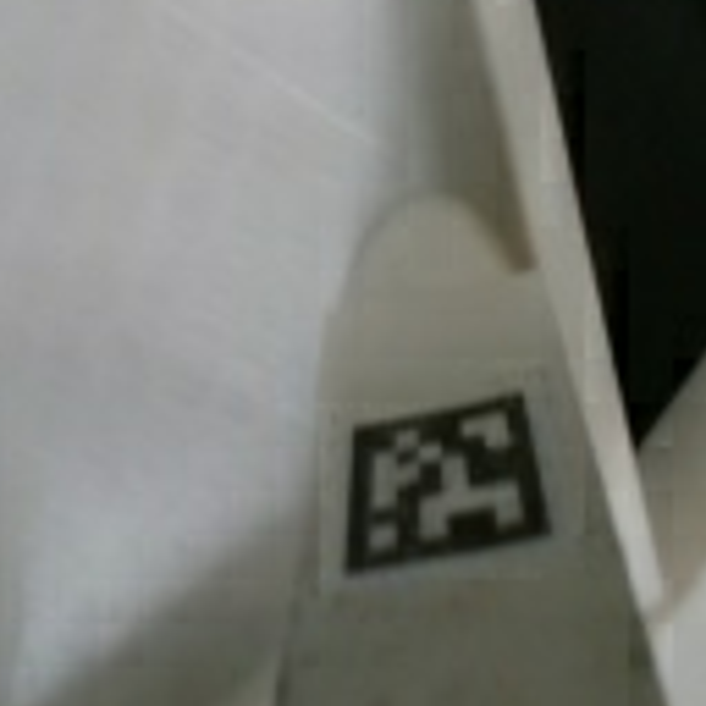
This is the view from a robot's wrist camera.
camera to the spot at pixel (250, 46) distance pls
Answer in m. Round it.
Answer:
0.14
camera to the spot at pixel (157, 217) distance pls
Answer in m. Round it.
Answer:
0.15
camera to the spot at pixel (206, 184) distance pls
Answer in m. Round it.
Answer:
0.15
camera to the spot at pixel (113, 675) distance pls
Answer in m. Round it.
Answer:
0.15
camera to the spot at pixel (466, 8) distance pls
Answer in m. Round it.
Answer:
0.14
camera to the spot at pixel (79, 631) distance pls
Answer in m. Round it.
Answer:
0.14
